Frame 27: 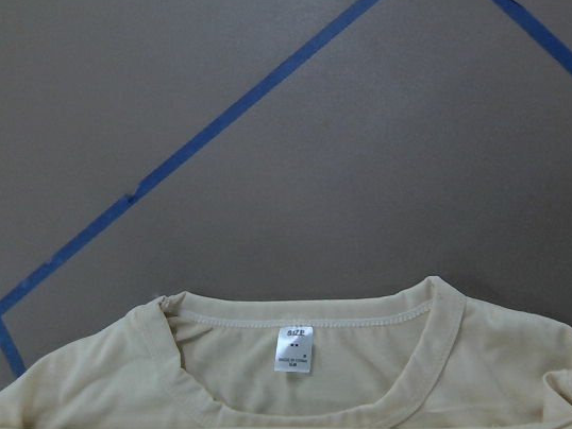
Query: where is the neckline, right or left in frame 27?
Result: right
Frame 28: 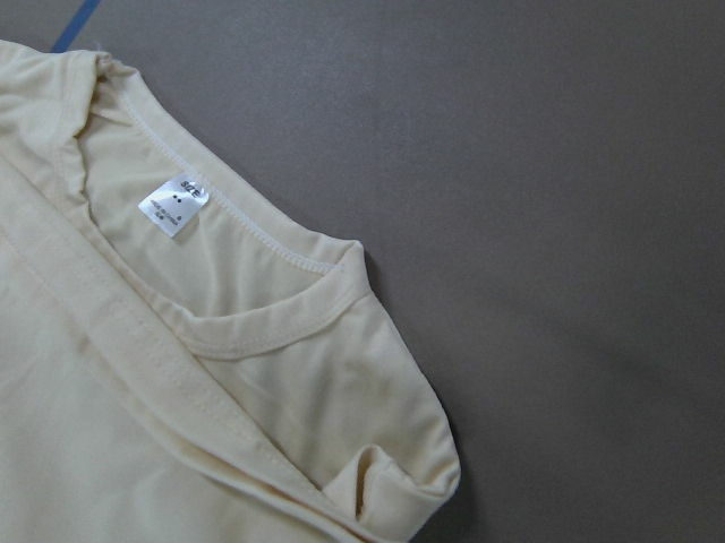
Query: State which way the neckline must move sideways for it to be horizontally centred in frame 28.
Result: right
